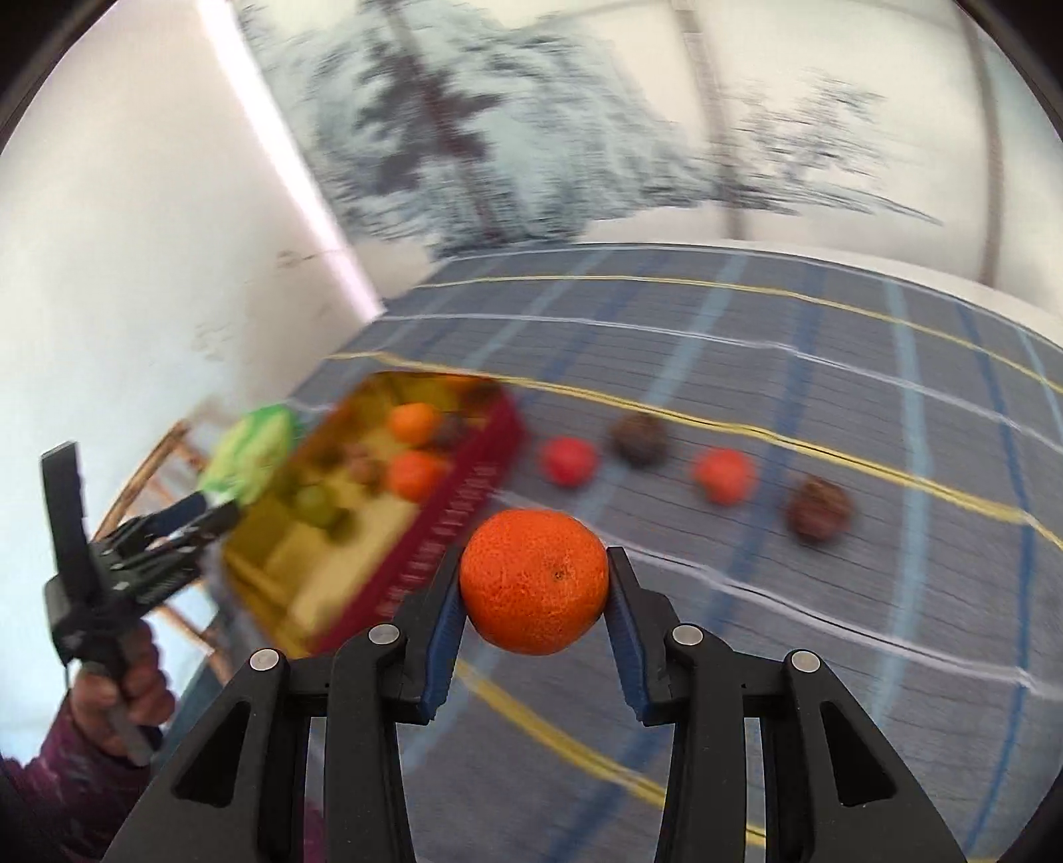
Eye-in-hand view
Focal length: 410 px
Query: Which object has the greater depth, the small red fruit at x=566, y=459 or the dark brown wrinkled fruit at x=821, y=508?
Result: the small red fruit
Query: For my lab report, what is the width of the small red fruit at x=566, y=459?
Result: 37 millimeters
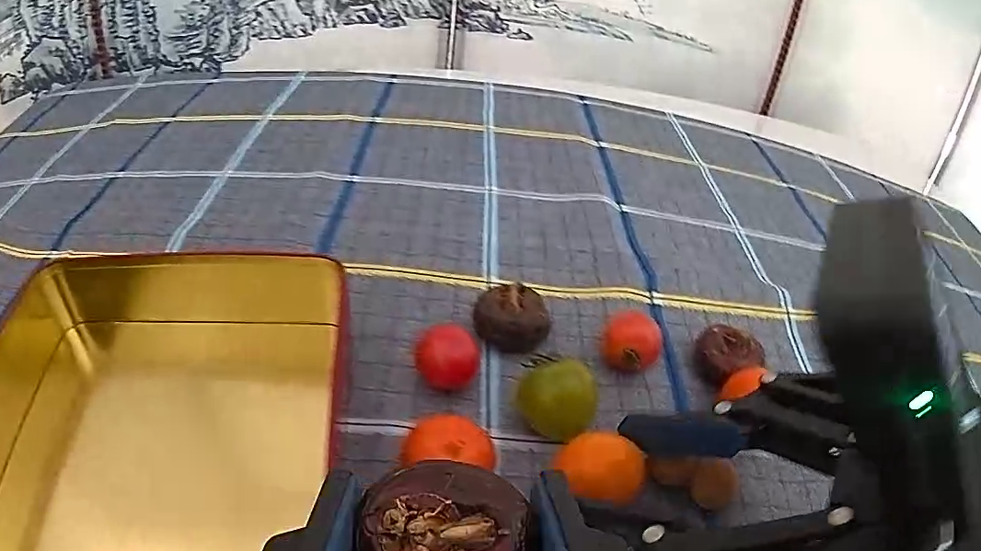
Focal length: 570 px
Query: For my lab report, what is the width of the brown fruit at x=509, y=316?
Result: 41 millimeters
